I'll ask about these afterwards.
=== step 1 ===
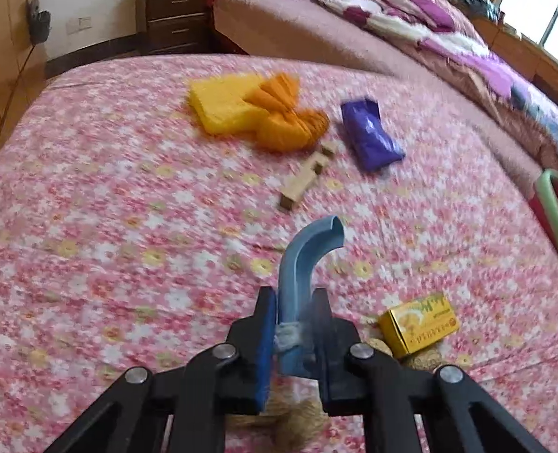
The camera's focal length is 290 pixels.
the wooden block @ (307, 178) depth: 0.192 metres.
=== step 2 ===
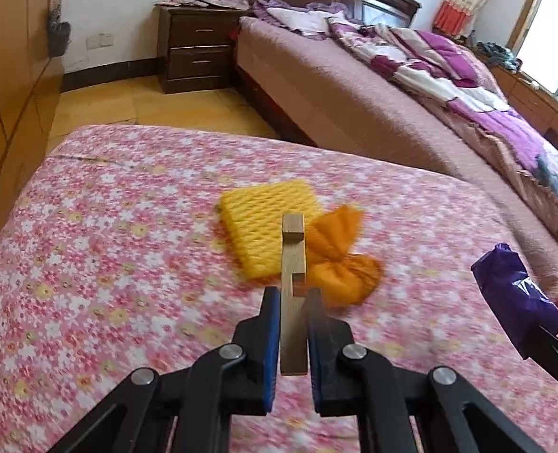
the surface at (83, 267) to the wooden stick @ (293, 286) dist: 0.148 metres.
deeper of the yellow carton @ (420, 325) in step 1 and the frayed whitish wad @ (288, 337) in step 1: The yellow carton.
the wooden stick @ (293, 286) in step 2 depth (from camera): 0.122 metres.
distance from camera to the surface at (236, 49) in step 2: 1.423 metres.
